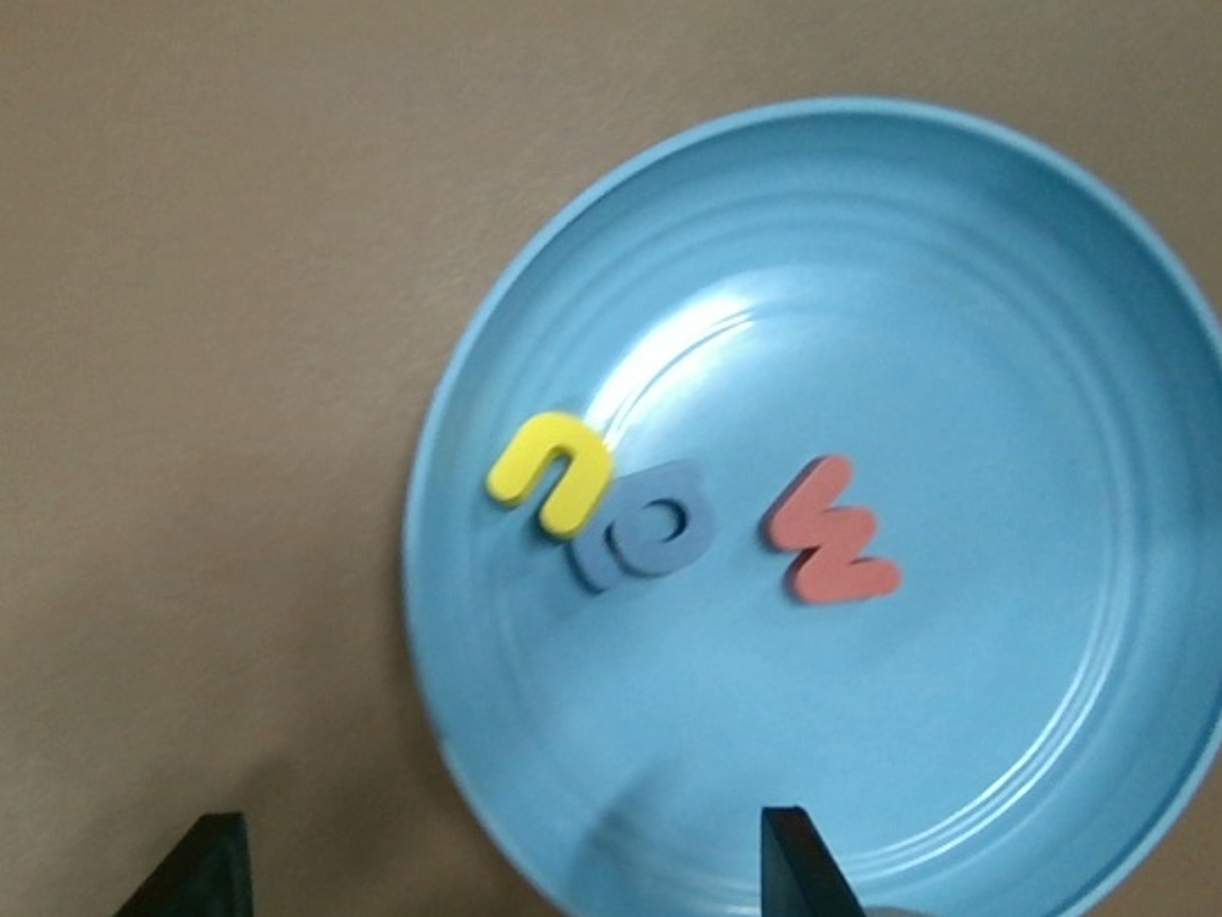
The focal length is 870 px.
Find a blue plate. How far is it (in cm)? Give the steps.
Location: (890, 286)
Endpoints: (772, 109), (888, 905)
Span in the image = sqrt((888 - 772)^2 + (905 - 109)^2) = 804 px
True span: about 18.4 cm
Distance from the camera = focal length * true span / span in the image = 870 * 18.4 / 804 = 19.9 cm
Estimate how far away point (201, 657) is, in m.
0.196
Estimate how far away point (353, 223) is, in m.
0.195
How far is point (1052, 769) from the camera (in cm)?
21.3
